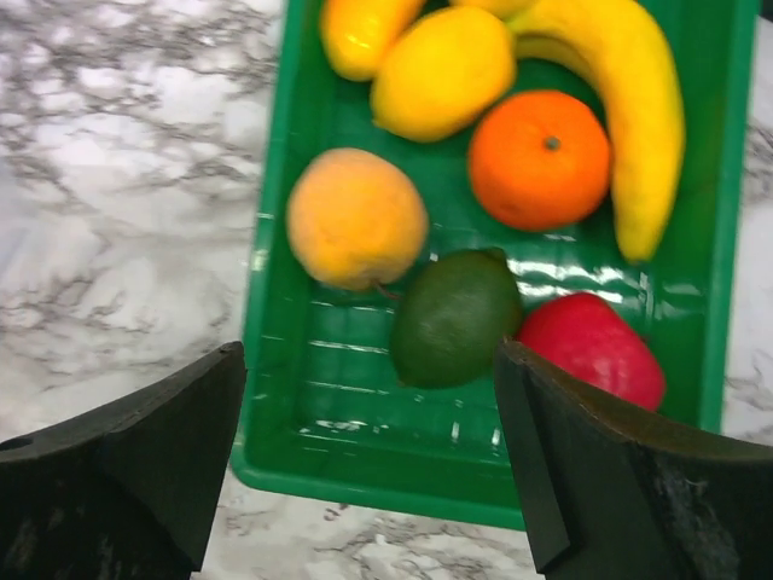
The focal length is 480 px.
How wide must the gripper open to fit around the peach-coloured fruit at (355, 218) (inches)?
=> 3.0 in wide.
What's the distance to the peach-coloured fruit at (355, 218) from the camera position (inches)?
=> The camera is 9.3 in from the peach-coloured fruit at (355, 218).
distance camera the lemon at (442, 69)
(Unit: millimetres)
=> Depth: 249 mm.
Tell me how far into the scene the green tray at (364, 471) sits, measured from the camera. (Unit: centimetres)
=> Depth: 26.5 cm.
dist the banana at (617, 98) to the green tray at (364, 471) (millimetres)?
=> approx 239 mm
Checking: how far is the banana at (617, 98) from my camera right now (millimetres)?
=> Somewhere near 238 mm.
